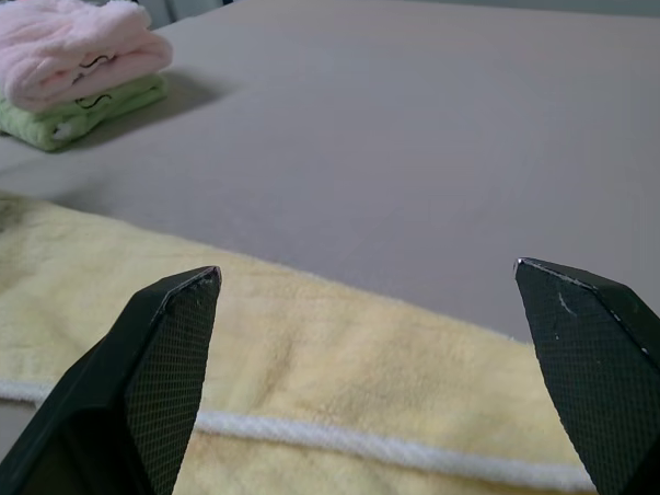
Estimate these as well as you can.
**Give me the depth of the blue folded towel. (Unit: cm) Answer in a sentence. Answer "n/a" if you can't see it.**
n/a

**Where in the image do you see the green folded towel, and how far from the camera (in cm)? Answer "n/a" if you can't see it.**
[76, 112], 41.4 cm

